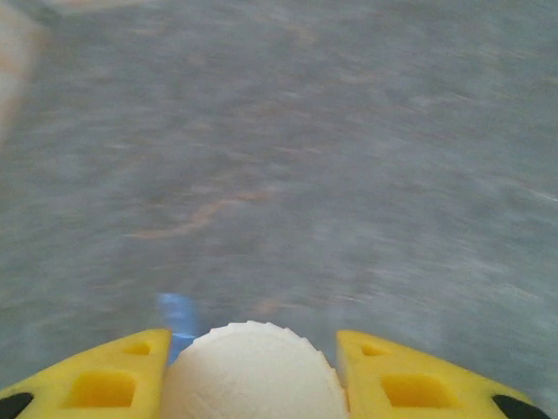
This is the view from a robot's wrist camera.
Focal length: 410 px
Estimate how far the white round cap @ column 251, row 388 lies from the spot at column 459, row 271 in the physical scene. Give it in inches. Number only.
9.7
Estimate how far the spot at column 58, row 39 lies from the spot at column 252, row 227 in the physical scene. Give it in inches. Number only.
20.4
Estimate how far the spot at column 198, row 116 lies from the spot at column 46, row 224 in the physical scene. Give it in inches. Number only.
9.9
Estimate how far the spot at column 251, row 103 lies from the spot at column 196, row 167 in the physical scene. Give it in inches. Number only.
3.4
Give me the range from the camera to the spot at column 251, row 103. Give it in inches. Number only.
16.2
Does the white round cap @ column 251, row 388 lie farther from the camera than the spot at column 459, row 271?
no
From the camera's point of view, which is nearer: the spot at column 58, row 39 or the spot at column 198, row 116?
spot at column 198, row 116
